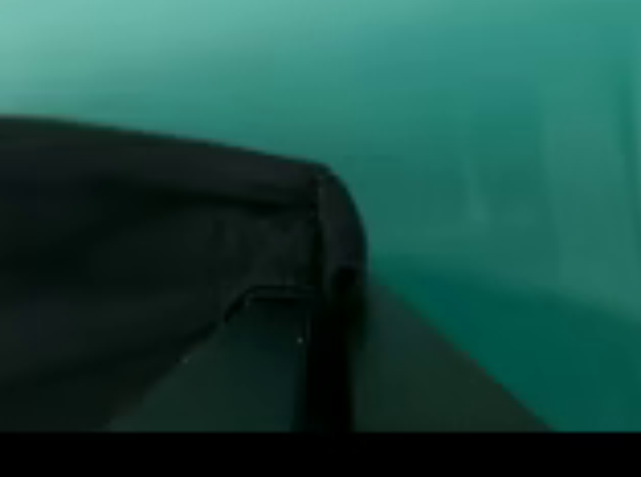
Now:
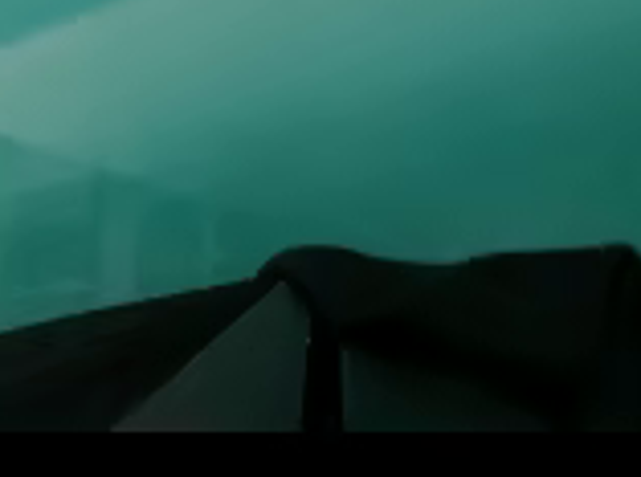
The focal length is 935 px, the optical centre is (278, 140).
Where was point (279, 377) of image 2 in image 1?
on the gripper
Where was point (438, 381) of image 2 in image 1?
on the gripper
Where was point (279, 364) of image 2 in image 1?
on the gripper
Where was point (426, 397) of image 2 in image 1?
on the gripper
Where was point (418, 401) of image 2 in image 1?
on the gripper
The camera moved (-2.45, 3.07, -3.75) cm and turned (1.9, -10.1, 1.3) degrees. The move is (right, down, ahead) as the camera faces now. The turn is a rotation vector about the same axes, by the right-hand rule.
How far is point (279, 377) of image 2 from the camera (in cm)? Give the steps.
Same point in image 1: it moves with the camera, so can't triangulate
Depth ≈ 11.7 cm
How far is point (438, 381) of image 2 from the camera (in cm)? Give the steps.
Same point in image 1: it moves with the camera, so can't triangulate
Depth ≈ 11.5 cm
